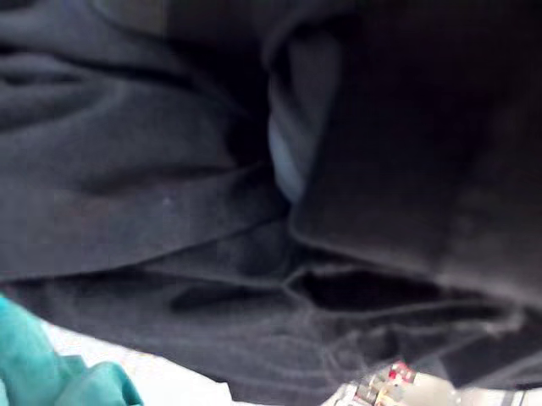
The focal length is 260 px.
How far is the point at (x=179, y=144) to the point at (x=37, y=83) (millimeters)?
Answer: roughly 39 millimeters
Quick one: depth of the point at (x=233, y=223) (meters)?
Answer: roughly 0.076 meters
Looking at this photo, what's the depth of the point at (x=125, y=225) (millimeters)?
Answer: roughly 74 millimeters
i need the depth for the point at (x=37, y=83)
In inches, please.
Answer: roughly 2.6 inches
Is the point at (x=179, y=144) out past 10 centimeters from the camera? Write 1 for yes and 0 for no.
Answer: 0
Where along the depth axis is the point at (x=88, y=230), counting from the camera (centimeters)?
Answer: roughly 7.3 centimeters
